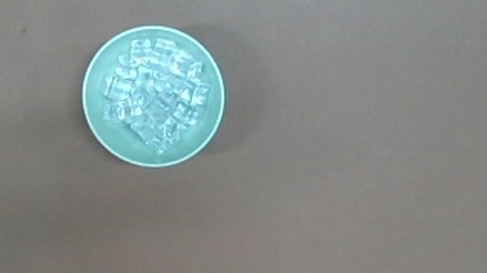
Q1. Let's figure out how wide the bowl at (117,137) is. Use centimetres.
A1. That'd be about 13.5 centimeters.

